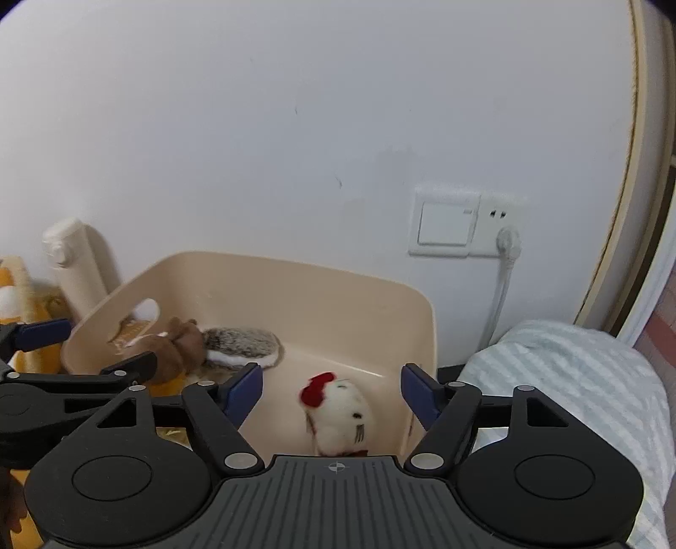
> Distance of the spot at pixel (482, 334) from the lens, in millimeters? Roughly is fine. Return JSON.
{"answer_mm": 491}
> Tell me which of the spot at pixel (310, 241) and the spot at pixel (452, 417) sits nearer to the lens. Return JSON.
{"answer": "spot at pixel (452, 417)"}
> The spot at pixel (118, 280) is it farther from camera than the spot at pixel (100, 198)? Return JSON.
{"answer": true}
